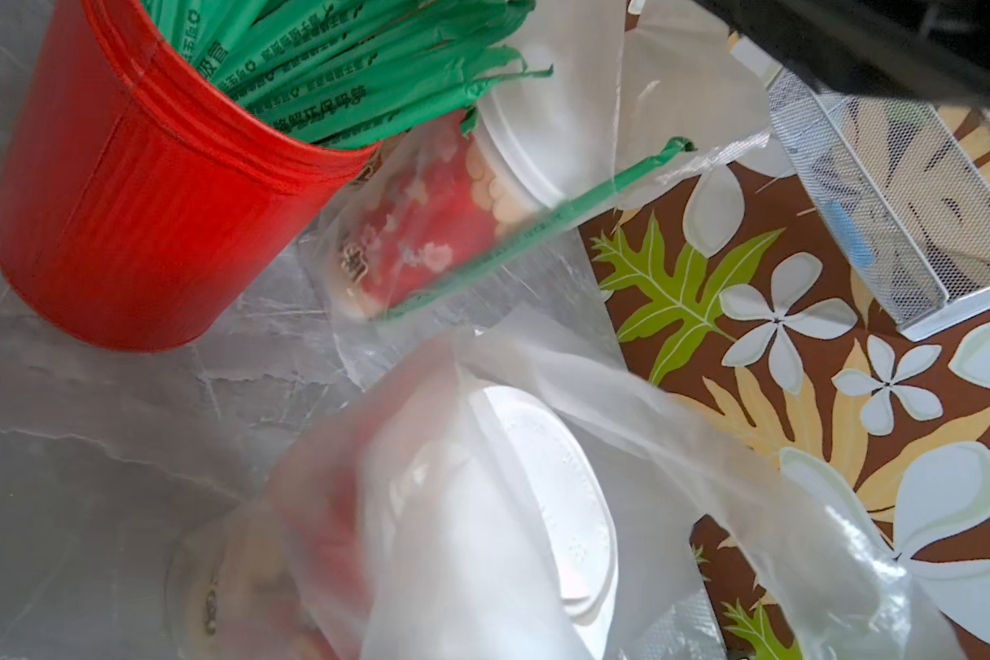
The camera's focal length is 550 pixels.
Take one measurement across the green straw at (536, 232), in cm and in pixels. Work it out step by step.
True span: about 20.6 cm
Edge pixels: (390, 320), (691, 141)
Span in the image = sqrt((691 - 390)^2 + (320 - 141)^2) = 350 px
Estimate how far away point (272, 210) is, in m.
0.203
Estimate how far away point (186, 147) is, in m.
0.173
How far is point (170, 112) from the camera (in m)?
0.164
